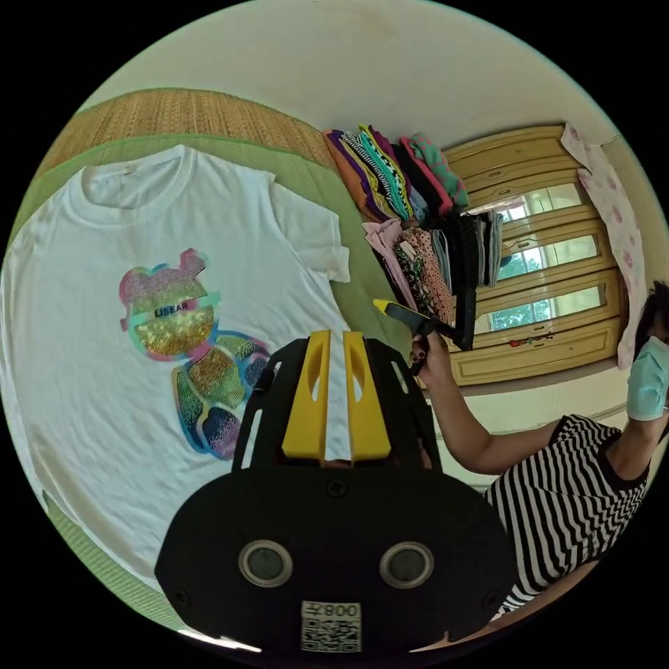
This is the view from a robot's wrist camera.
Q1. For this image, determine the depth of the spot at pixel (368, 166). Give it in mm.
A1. 513 mm

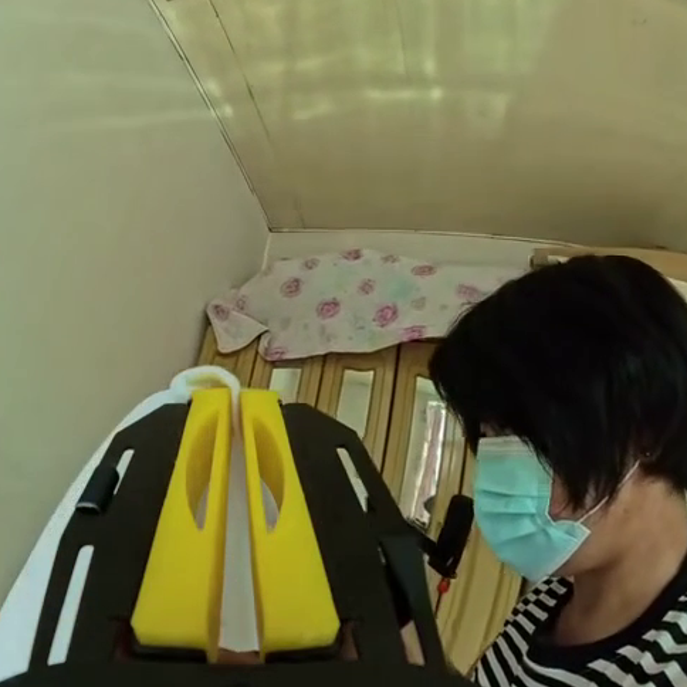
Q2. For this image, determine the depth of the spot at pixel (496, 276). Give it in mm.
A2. 1967 mm

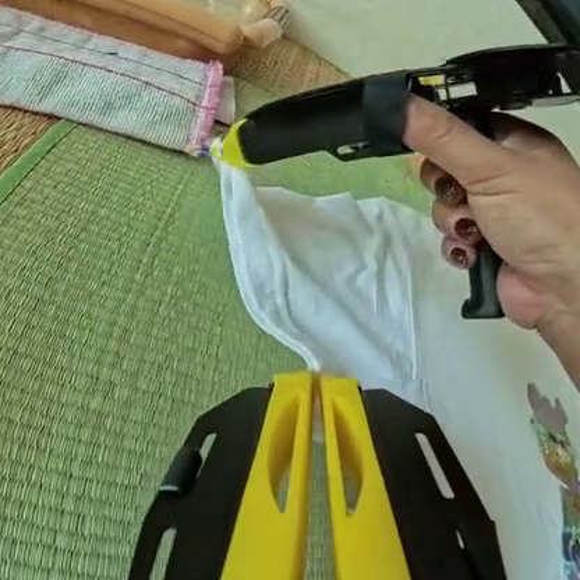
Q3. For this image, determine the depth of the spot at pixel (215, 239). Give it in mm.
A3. 272 mm

